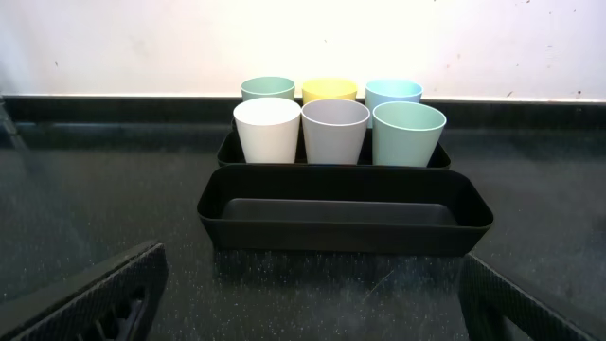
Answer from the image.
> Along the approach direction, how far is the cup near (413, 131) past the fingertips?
228 mm.
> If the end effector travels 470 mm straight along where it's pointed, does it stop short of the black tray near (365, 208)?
No.
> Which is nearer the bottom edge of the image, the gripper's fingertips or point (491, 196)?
The gripper's fingertips.
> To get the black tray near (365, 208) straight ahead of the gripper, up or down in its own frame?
Down.
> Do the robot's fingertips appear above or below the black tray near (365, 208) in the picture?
Below.
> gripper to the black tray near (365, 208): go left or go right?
Right.
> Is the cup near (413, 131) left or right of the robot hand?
Right.
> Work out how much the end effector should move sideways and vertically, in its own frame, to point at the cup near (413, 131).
102 mm to the right and 27 mm down.
